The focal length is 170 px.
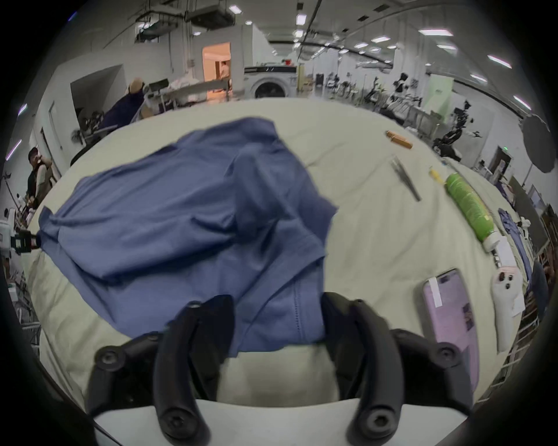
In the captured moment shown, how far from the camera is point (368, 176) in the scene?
22.2 cm

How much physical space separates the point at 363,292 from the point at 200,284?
162 millimetres

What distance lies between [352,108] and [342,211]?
0.857 m

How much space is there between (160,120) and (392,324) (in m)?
1.034

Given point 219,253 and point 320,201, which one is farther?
point 219,253

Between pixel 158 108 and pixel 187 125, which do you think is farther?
pixel 158 108

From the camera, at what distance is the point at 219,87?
1459mm

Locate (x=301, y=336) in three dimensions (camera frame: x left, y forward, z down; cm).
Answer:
(-1.9, 12.2, 9.9)

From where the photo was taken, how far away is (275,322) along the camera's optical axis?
0.432ft

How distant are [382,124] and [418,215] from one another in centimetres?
60.9

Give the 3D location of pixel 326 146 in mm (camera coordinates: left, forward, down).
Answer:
(-90, 285, -147)

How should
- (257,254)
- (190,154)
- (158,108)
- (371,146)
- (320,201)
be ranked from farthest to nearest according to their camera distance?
(158,108)
(371,146)
(190,154)
(257,254)
(320,201)

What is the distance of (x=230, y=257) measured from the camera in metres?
0.179

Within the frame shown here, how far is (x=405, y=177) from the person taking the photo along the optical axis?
0.233m

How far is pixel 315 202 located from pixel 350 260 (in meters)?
0.063

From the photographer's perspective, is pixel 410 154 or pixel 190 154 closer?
pixel 190 154

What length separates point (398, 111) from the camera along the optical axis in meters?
3.013

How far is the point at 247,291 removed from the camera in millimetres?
155

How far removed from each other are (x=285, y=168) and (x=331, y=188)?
2.56 inches

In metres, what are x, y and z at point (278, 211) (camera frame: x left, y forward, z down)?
(0.001, 0.192, -0.014)

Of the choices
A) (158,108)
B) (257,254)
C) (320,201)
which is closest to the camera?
(320,201)

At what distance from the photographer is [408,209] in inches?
7.00

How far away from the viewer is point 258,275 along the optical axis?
16.3 cm
